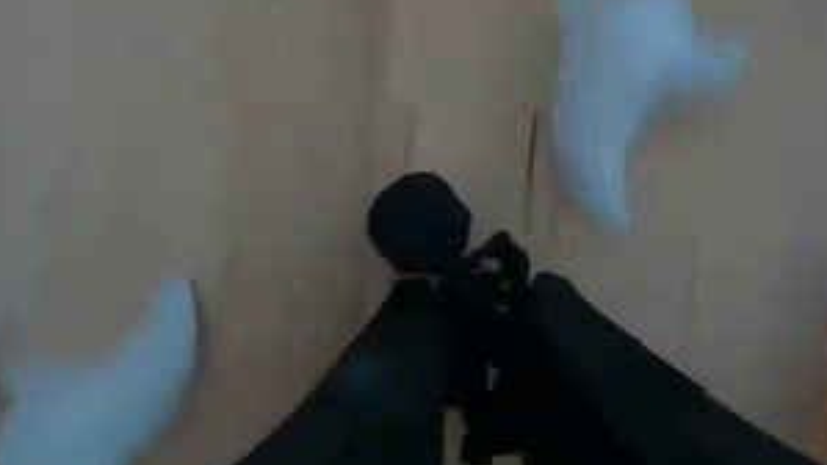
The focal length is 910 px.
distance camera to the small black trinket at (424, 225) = 11 cm.
